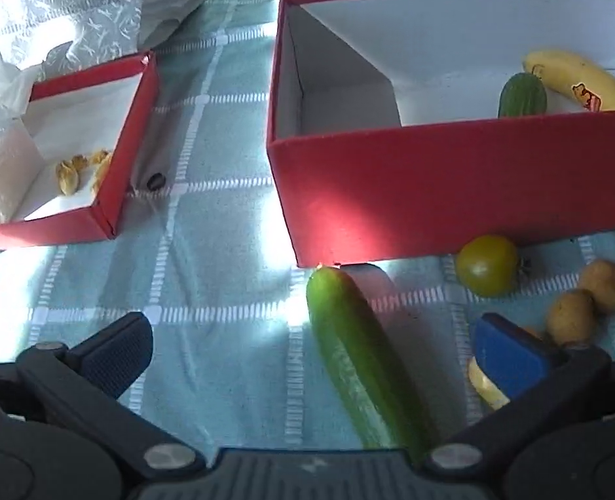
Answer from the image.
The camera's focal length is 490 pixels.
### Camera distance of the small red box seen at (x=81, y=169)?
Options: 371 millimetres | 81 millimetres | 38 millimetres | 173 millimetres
371 millimetres

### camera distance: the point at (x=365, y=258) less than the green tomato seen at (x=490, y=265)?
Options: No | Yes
No

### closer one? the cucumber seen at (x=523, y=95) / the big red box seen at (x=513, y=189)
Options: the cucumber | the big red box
the big red box

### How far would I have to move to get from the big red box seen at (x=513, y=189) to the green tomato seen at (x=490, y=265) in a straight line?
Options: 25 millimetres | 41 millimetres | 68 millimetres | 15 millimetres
41 millimetres

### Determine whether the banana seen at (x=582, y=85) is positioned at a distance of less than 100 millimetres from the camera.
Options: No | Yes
No

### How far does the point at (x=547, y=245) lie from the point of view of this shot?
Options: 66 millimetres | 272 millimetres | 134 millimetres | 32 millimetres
272 millimetres

